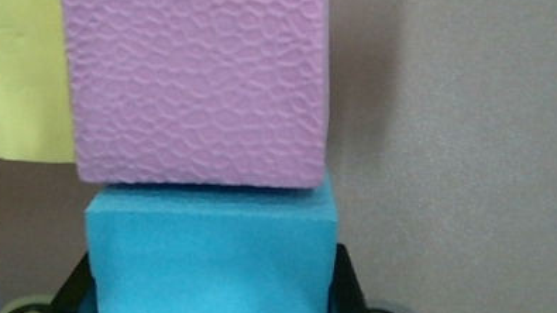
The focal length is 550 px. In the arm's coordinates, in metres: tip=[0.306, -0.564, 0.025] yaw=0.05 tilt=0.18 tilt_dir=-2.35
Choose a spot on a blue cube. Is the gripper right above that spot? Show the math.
Blue cube: pixel (210, 292)
Spot straight below the gripper: (219, 285)
Offset right in the image ≈ 0.005 m
Offset up in the image ≈ 0.018 m
Image right, in the arm's axes = (cos(yaw), sin(yaw)) = (cos(0.05), sin(0.05)) = (0.999, 0.050)
Image up, in the arm's axes = (-sin(yaw), cos(yaw)) = (-0.050, 0.999)
Move = offset right × image right + offset up × image up = 0.005 × (0.999, 0.050) + 0.018 × (-0.050, 0.999) = (0.004, 0.018) m
New position = tip + move = (0.306, -0.564) + (0.004, 0.018) = (0.310, -0.546) m
Distance to move = √(0.004² + 0.018²) = 0.018 m
Lined up (within 0.02 m)? 0.018 < 0.02, so yes
